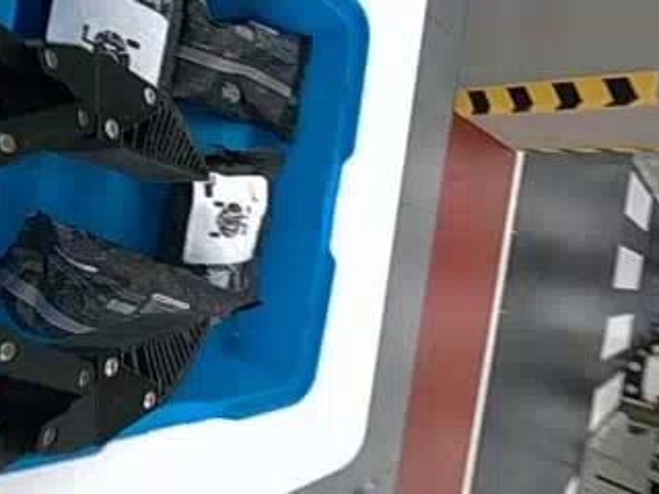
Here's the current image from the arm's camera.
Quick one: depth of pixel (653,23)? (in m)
1.50
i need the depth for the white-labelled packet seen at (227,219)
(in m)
0.33
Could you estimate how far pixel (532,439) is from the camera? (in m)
3.85
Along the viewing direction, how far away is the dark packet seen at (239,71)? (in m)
0.32
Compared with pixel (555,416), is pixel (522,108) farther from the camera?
No.
